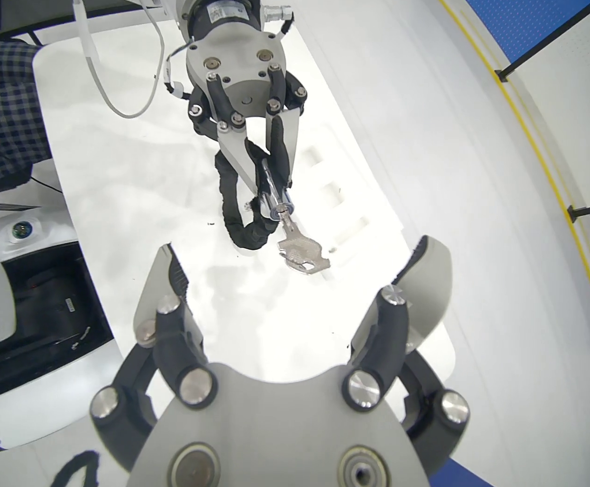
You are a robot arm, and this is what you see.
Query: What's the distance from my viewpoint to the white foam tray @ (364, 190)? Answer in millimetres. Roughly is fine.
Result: around 488 mm
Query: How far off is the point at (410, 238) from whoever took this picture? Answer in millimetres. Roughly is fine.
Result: around 1293 mm
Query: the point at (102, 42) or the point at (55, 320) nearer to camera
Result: the point at (102, 42)
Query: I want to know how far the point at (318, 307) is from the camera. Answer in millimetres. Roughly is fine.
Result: around 452 mm
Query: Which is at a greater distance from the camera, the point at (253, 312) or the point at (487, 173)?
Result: the point at (487, 173)
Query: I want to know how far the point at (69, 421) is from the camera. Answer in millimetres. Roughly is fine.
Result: around 503 mm
